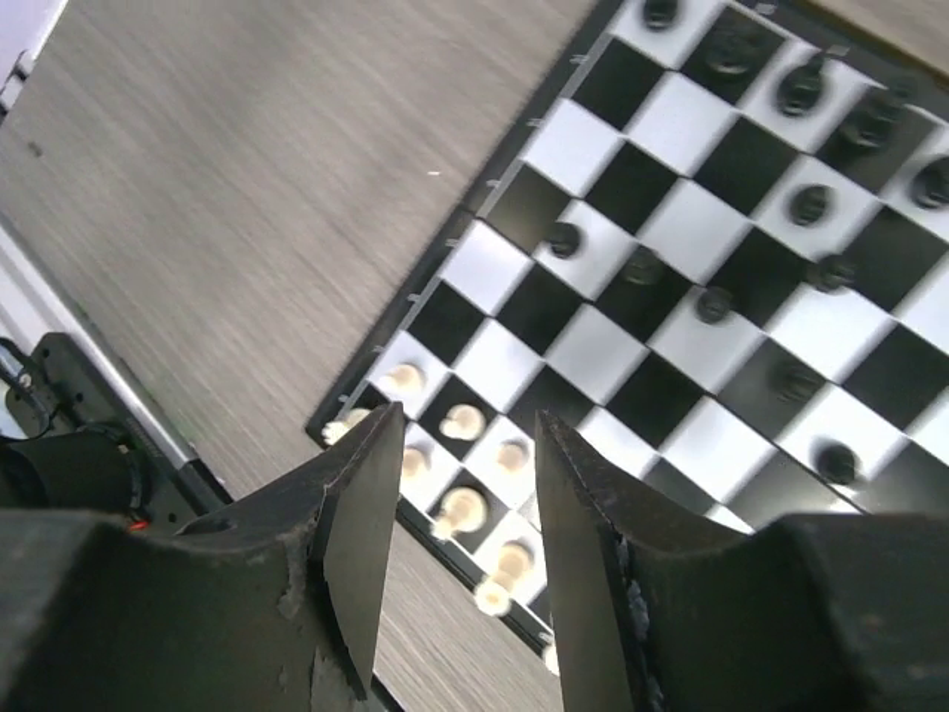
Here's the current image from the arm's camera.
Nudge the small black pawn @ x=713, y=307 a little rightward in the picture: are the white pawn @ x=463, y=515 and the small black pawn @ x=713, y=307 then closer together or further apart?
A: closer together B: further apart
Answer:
B
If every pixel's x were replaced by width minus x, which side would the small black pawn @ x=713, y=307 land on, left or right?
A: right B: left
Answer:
B
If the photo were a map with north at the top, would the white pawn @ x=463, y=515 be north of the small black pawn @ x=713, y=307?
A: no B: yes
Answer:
A
